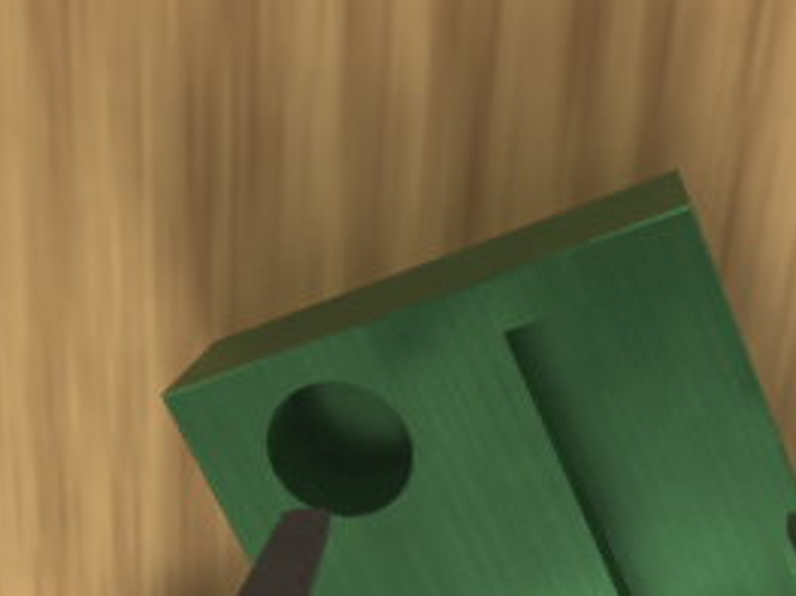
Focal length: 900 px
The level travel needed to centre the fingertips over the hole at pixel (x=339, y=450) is 4.1 cm.
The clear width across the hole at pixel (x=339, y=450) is 2.8 cm.
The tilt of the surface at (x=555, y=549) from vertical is 90 degrees.
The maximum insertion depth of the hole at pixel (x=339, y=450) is 1.5 cm.
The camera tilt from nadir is 24 degrees.
